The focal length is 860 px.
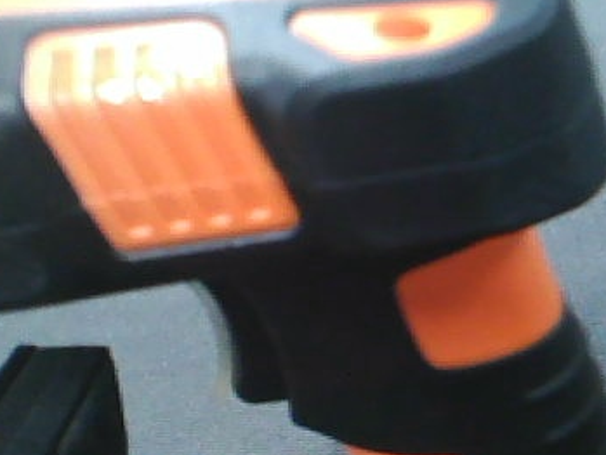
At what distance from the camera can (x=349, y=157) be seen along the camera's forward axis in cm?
9.8

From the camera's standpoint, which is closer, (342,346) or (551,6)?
(551,6)

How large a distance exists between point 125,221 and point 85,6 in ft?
0.090

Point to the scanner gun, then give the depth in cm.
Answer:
[237, 132], 9.7 cm

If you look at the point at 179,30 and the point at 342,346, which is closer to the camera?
the point at 179,30

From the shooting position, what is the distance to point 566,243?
1.059ft

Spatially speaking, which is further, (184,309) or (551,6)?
(184,309)

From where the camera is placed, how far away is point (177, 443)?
0.286 m

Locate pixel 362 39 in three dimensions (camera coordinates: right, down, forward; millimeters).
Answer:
(7, -22, 98)

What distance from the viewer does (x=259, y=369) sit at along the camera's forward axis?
0.449 ft

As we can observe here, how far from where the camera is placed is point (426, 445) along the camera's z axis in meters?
0.135

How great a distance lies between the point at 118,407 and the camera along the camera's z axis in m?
0.123

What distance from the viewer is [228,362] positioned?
0.457ft

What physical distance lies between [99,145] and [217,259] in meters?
0.019

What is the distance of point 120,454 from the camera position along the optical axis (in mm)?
134

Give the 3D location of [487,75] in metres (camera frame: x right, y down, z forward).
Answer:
(0.021, -0.017, 0.096)

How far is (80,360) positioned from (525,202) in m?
0.058
